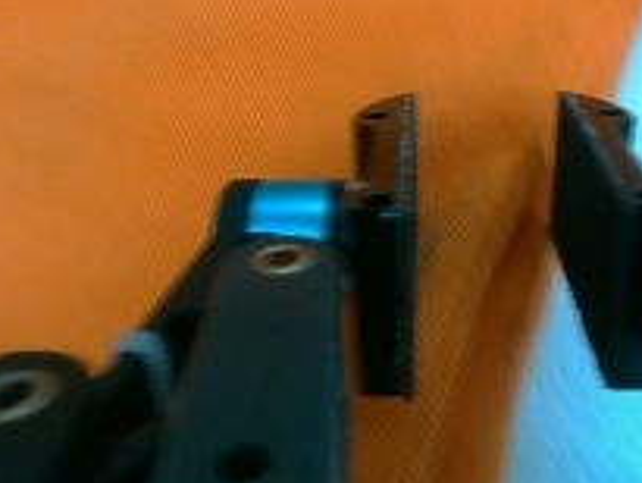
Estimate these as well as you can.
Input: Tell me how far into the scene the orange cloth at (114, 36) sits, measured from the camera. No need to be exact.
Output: 13 cm
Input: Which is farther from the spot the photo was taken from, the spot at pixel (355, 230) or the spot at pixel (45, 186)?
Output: the spot at pixel (45, 186)
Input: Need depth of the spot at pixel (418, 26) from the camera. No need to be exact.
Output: 12 cm
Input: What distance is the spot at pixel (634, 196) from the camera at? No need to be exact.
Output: 7 cm
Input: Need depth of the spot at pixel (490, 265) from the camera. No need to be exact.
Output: 10 cm
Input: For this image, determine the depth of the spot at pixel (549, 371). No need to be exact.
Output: 12 cm
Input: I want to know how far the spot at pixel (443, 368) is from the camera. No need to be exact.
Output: 10 cm
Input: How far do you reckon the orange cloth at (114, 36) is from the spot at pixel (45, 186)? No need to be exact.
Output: 3 cm
